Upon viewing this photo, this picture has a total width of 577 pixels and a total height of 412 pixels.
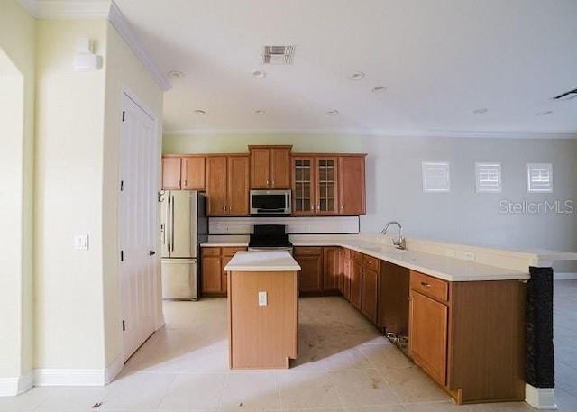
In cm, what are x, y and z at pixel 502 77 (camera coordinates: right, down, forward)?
(238, -143, 308)

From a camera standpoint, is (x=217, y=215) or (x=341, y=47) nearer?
(x=341, y=47)

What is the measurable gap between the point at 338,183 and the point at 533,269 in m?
3.07

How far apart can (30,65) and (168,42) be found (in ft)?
3.36

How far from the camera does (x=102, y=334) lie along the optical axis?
2053 millimetres

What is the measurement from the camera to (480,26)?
2.25m

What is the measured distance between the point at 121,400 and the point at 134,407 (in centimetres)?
14

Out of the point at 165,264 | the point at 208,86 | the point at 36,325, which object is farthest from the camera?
the point at 165,264

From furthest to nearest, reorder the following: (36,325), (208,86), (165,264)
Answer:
(165,264) → (208,86) → (36,325)

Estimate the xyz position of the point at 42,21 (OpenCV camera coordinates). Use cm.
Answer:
(-186, -140, 209)

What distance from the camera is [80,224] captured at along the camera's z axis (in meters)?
2.06

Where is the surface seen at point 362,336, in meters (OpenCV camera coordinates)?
(0.79, 1.39, 2.94)

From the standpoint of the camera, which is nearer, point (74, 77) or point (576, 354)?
point (74, 77)

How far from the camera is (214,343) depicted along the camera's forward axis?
2750 mm

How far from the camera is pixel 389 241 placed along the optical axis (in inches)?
149

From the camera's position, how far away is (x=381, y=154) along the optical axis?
200 inches

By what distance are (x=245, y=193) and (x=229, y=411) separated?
3256mm

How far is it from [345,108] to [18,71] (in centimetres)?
346

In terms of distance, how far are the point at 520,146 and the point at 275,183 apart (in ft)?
15.5

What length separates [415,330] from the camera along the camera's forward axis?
7.43 feet

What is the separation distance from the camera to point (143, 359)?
244 centimetres

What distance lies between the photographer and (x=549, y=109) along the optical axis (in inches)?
160

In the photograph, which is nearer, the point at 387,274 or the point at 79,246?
the point at 79,246
